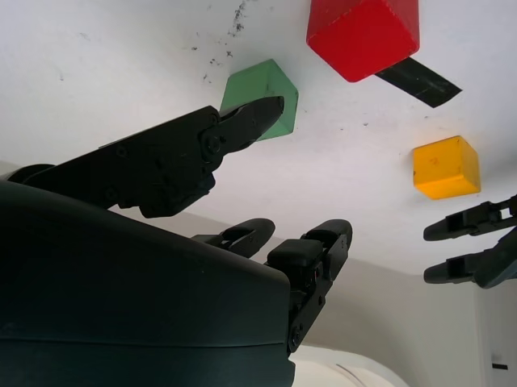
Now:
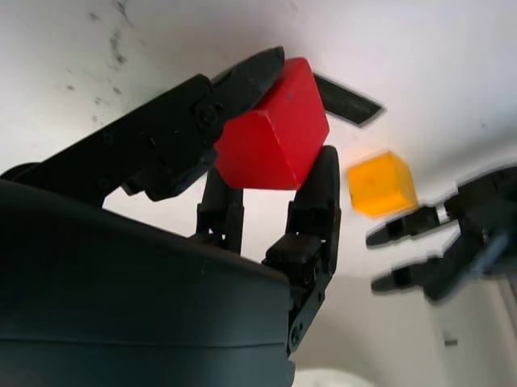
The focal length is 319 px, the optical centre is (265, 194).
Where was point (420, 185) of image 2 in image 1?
[487, 176]
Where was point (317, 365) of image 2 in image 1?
[351, 349]
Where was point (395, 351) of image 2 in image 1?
[433, 355]
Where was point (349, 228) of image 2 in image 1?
[406, 213]
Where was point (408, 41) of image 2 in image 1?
[493, 26]
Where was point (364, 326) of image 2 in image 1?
[405, 324]
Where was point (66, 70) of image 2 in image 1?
[195, 33]
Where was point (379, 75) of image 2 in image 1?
[459, 58]
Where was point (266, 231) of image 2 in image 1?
[325, 203]
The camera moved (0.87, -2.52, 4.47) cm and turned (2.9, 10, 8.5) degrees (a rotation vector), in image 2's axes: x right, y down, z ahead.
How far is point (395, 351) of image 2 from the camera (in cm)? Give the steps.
Same point in image 1: (433, 355)
Lens distortion: small
Corrected for the turn = (433, 355) rotated by (-2.9, -10, -8.5) degrees = (392, 341)
Shift in y = 341 - 351 = -10 px
Pixels from centre = 341 - 194 = 147 px
Depth = (focal length * move down - pixels from centre * move ahead) / shift = (319 * (-2.52) - 147 * 4.47) / (-10) = (-803.88 - 657.09) / (-10) = -1460.97 / (-10) = 146.1 cm
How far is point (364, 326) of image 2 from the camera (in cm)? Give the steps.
Same point in image 1: (405, 324)
Lens distortion: small
Corrected for the turn = (405, 324) rotated by (-2.9, -10, -8.5) degrees = (363, 317)
Shift in y = 317 - 326 = -9 px, too small to triangulate
Estimated depth ~ 140.8 cm
